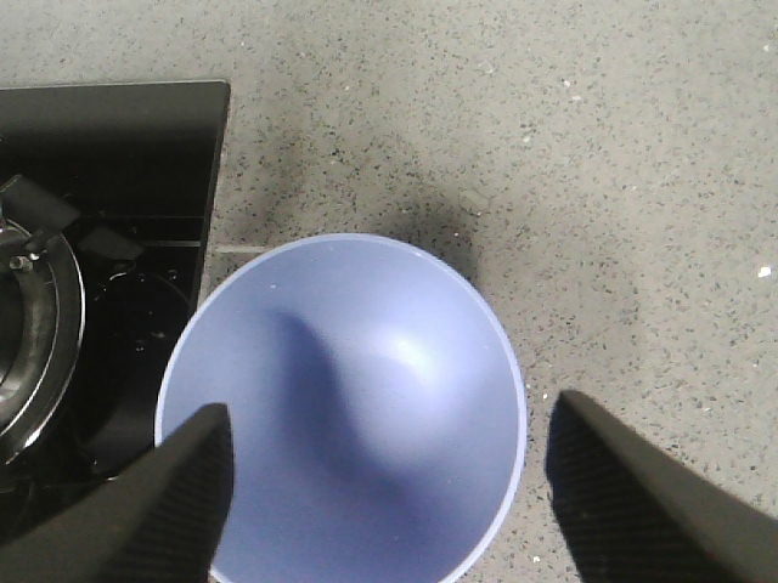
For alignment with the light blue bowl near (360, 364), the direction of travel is left.
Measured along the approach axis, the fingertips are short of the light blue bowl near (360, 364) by 7 inches.
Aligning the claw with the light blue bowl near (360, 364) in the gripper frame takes 1 inch left and 3 inches down.
